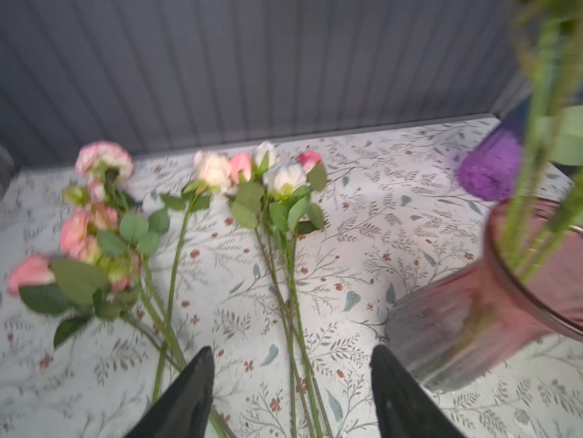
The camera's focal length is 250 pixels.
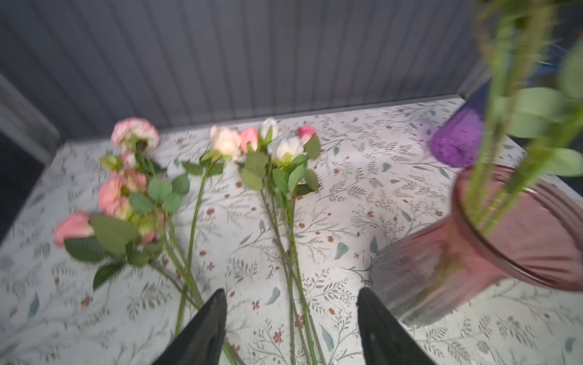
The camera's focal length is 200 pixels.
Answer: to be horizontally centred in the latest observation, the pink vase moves left.
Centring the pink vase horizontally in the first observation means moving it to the left.
